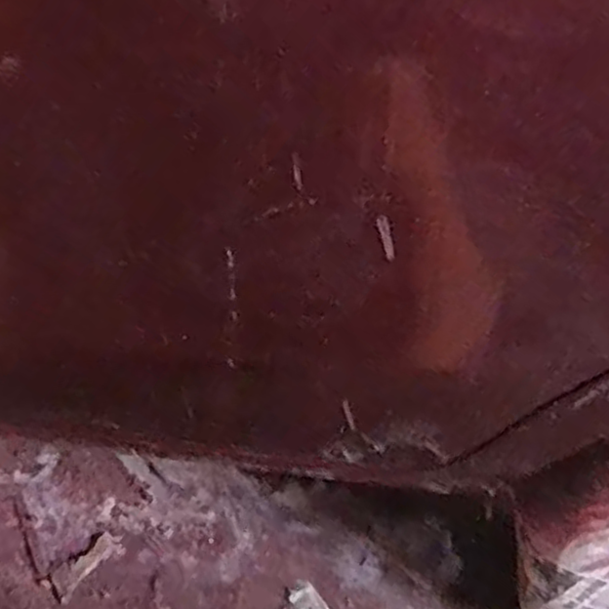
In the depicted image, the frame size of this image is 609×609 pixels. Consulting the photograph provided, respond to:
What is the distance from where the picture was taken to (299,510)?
40.70 inches

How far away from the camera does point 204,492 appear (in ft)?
3.411

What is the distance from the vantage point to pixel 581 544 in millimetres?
690

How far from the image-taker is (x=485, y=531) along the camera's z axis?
0.955 meters

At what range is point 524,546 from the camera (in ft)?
2.478

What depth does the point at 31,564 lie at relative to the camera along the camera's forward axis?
932 millimetres

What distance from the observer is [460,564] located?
0.958 m

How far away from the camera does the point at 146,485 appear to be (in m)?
1.045

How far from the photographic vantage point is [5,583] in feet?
2.955
